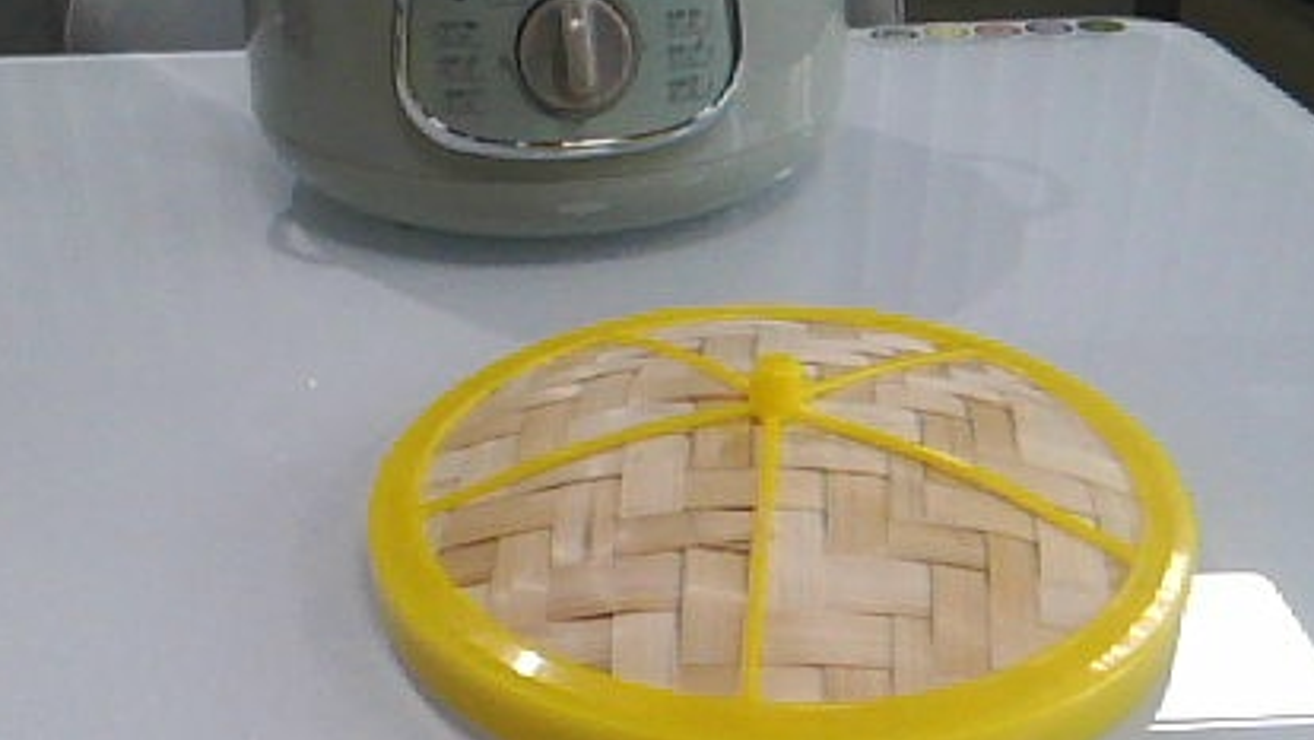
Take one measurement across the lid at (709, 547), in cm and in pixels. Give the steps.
Physical size ≈ 20.5 cm
Edges: (374, 522), (1184, 584)
Size in the image = sqrt((1184 - 374)^2 + (584 - 522)^2) = 812 px
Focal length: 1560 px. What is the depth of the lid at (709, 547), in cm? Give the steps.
Distance from the camera = focal length * physical size / size in the image = 1560 * 20.5 / 812 = 39.4 cm
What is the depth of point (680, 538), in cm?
38.0
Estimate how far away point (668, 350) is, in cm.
46.8
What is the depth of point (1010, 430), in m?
0.427
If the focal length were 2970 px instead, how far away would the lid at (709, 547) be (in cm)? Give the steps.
Distance from the camera = focal length * physical size / size in the image = 2970 * 20.5 / 812 = 75.0 cm
